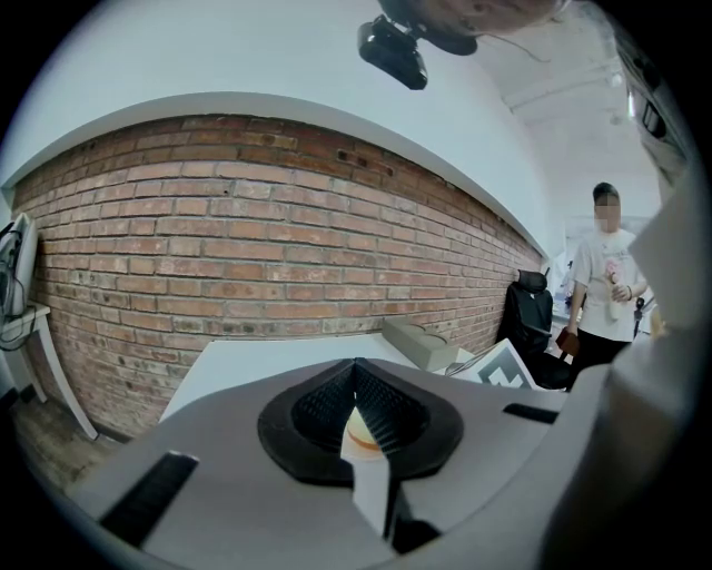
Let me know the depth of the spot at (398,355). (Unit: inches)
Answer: The camera is 18.4 inches from the spot at (398,355).
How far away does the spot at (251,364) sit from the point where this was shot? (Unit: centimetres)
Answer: That's 33.9 centimetres.
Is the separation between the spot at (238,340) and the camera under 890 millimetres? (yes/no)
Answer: Yes.
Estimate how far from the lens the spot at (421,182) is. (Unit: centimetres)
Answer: That's 61.0 centimetres.
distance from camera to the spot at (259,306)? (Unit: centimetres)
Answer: I'd say 44.6 centimetres.
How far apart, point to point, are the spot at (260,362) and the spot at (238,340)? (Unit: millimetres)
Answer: 139 millimetres or so.
